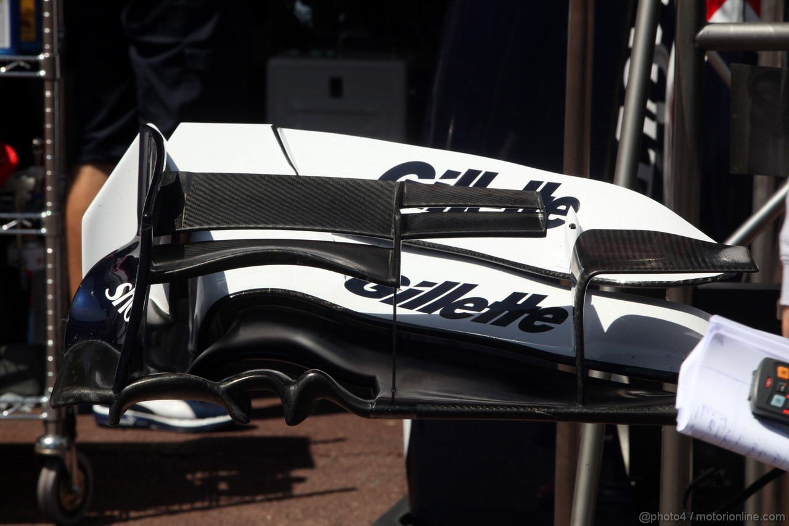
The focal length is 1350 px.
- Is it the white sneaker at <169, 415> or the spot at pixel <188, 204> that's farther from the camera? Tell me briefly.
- the white sneaker at <169, 415>
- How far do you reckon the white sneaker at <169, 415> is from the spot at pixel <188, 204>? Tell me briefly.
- Roughly 1.06 m.
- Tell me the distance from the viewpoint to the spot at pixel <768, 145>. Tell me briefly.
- Depth: 1.51 m.
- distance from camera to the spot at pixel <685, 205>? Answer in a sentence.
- It's about 1.51 m away.
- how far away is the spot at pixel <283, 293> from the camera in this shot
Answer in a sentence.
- It's about 1.50 m away.
